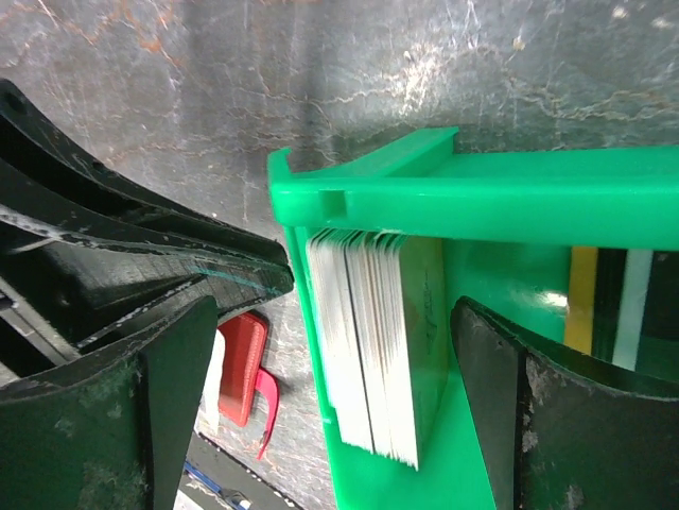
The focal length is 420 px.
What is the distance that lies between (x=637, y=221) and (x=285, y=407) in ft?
0.81

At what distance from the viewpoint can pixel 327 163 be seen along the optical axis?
180 millimetres

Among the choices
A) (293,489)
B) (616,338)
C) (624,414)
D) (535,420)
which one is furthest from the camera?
(293,489)

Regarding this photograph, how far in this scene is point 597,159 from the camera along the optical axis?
4.57 inches

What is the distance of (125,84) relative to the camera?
223mm

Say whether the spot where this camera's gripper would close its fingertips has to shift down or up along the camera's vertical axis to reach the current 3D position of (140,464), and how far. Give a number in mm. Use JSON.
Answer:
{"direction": "down", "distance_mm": 30}

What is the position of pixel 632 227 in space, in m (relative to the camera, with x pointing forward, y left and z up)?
(0.063, -0.045, 0.004)

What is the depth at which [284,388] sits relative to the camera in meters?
0.27

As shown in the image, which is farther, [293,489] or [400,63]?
[293,489]

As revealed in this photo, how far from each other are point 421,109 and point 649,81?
0.07 meters

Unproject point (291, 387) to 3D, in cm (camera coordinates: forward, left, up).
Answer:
(26.0, 2.9, -8.2)

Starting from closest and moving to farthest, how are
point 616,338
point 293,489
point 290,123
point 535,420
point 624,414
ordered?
point 624,414 < point 535,420 < point 616,338 < point 290,123 < point 293,489

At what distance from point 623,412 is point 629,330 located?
0.09 meters

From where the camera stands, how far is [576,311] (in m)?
0.14

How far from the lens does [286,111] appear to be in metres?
0.18

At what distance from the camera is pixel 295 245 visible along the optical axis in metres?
0.12

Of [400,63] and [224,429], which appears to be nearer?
[400,63]

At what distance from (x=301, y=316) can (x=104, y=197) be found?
0.376 ft

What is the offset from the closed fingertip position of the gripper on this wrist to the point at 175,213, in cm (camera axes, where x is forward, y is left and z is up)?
(1.3, 6.2, 3.5)

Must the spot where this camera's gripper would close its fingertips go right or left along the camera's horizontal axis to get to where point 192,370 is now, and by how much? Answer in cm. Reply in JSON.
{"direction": "left", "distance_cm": 4.2}

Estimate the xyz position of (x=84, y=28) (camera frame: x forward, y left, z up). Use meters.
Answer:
(0.222, 0.137, 0.123)

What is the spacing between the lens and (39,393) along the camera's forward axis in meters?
0.07

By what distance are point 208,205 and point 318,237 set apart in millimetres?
138

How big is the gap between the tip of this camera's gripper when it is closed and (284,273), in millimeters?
30

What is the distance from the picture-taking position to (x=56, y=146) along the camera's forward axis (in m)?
0.15

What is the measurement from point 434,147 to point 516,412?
0.247 feet

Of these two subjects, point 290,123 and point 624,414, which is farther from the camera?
point 290,123
